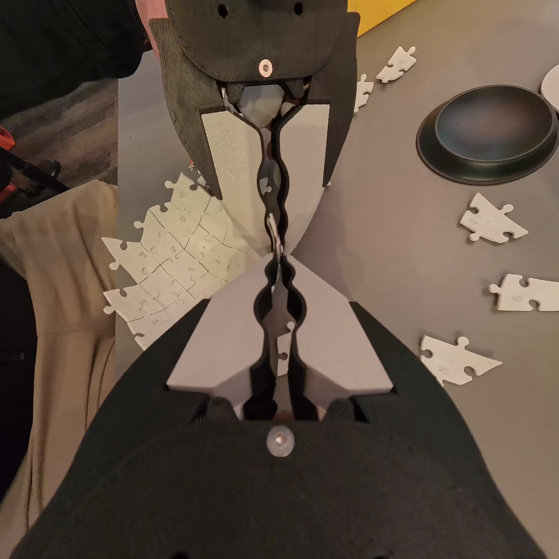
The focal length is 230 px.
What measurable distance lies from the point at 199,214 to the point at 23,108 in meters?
0.184

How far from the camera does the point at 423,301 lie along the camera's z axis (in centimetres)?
16.2

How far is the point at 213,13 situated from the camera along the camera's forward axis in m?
0.092

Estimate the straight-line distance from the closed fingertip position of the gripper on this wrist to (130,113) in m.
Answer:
0.348

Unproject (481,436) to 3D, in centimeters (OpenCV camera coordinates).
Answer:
(11.5, 8.9, 13.3)

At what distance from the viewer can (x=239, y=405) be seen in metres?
0.073

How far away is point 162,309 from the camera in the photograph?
0.185 m

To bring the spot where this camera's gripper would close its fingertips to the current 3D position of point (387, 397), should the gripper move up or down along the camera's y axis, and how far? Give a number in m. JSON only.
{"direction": "down", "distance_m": 0.046}

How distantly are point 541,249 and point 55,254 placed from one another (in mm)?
482

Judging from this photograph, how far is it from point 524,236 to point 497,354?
0.082m

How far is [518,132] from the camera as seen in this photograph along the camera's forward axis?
166 mm

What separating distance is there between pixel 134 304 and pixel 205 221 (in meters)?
0.086

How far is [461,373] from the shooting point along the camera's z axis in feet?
0.468

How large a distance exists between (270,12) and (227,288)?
0.114 metres

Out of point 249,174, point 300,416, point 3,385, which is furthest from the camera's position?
point 3,385

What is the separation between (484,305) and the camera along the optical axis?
152 mm

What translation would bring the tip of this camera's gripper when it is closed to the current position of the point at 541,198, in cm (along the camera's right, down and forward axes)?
(18.0, -4.0, 0.9)

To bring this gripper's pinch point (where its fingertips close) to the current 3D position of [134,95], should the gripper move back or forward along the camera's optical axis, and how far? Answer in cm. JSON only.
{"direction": "forward", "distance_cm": 18.8}

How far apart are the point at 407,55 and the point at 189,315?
0.309 metres

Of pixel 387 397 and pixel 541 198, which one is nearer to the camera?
pixel 387 397

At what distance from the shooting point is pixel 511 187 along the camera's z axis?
0.169 metres

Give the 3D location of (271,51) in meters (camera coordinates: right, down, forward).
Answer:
(-0.003, -0.098, 0.101)

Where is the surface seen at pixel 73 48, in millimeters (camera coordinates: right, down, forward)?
(-152, -170, 173)

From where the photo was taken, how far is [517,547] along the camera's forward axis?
4.0 centimetres

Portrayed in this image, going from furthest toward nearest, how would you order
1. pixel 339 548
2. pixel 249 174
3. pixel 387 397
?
pixel 249 174 → pixel 387 397 → pixel 339 548

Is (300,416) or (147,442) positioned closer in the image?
(147,442)

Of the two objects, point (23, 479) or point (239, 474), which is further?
point (23, 479)
